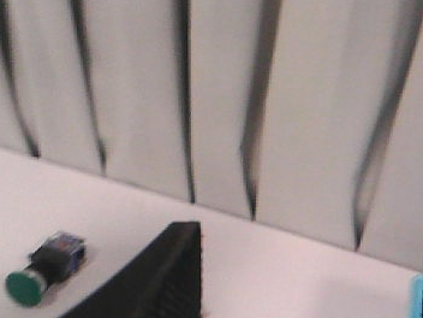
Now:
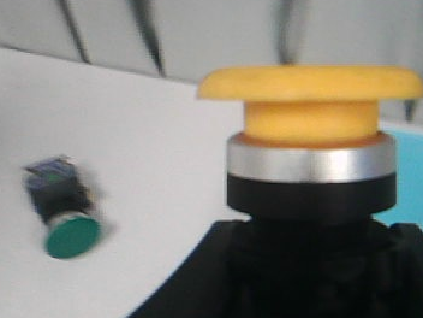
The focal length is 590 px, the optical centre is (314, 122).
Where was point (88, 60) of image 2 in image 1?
[196, 201]
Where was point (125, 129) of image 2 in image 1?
[221, 260]
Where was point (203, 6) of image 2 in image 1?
[300, 167]
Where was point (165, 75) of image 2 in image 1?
[257, 220]
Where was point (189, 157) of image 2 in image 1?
[271, 290]
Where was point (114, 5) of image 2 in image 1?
[229, 160]
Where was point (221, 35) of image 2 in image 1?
[309, 191]
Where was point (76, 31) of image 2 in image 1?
[191, 177]
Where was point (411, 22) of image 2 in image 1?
out of view
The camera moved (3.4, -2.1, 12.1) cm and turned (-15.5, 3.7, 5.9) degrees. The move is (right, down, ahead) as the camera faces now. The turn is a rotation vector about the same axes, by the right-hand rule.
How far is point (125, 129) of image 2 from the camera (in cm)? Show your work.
Same point in image 1: (221, 260)
Lens distortion: small
Without the rotation = (221, 260) rotated by (15.5, -3.7, -5.9) degrees = (191, 109)
Shift in x = 191 - 125 = 66 px
Pixels from centre = 191 - 314 = -123 px
Depth = (focal length * move right - pixels from centre * move ahead) / shift = (590 * 3.4 - (-123) * 12.1) / 66 = (2006 - (-1488.3)) / 66 = 3494.3 / 66 = 52.9 cm
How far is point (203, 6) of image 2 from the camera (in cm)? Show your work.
Same point in image 1: (300, 167)
Lens distortion: small
Without the rotation = (300, 167) rotated by (15.5, -3.7, -5.9) degrees = (258, 9)
Shift in x = 258 - 203 = 55 px
Pixels from centre = 258 - 314 = -56 px
Depth = (focal length * move right - pixels from centre * move ahead) / shift = (590 * 3.4 - (-56) * 12.1) / 55 = (2006 - (-677.6)) / 55 = 2683.6 / 55 = 48.8 cm
